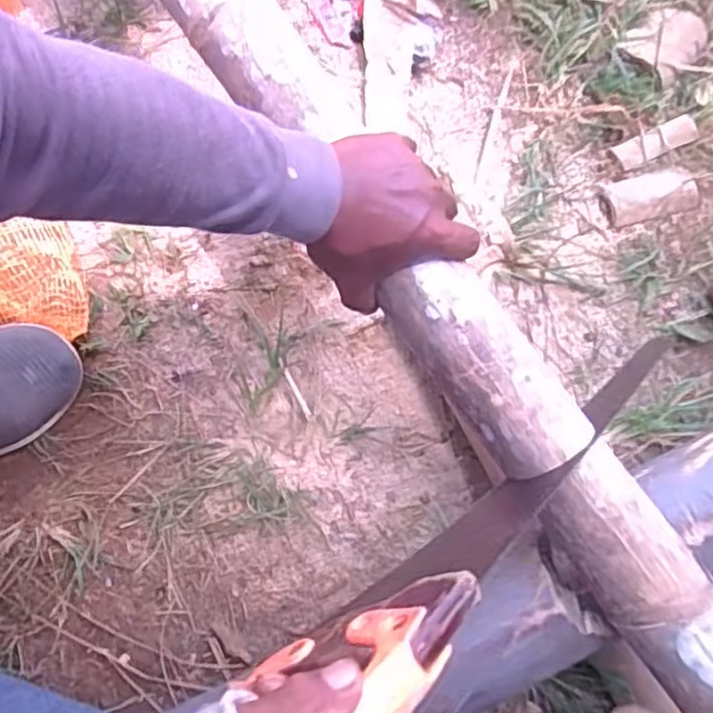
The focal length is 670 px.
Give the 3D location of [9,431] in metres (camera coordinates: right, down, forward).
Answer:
(-0.303, 0.066, 0.542)

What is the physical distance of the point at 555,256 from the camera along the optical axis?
0.766 meters

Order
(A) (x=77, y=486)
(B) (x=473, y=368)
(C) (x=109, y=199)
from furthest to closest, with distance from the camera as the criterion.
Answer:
(A) (x=77, y=486) → (B) (x=473, y=368) → (C) (x=109, y=199)

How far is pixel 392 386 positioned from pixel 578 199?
0.302 meters

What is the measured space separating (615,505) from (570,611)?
96mm

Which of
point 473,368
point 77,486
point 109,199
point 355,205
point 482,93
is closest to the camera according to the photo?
point 109,199

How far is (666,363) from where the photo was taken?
790 mm

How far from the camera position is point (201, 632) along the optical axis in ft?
1.948

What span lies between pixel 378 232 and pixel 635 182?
1.588 feet

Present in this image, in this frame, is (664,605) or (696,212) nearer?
(664,605)

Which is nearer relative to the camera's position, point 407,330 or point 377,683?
point 377,683

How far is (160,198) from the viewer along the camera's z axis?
340mm

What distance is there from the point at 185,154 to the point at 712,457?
473mm

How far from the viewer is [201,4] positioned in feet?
1.554

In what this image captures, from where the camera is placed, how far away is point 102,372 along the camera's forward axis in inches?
23.63

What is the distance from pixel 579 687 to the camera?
2.127 ft

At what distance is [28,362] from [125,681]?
293 millimetres

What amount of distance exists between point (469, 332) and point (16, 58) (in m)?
0.336

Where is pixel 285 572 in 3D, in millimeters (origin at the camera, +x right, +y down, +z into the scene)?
(-70, 193, 619)

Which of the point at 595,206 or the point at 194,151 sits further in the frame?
the point at 595,206

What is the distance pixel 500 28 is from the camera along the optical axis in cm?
81.4

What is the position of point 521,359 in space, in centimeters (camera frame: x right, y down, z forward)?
(10.6, 0.0, 49.7)

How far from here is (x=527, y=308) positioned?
0.761 meters
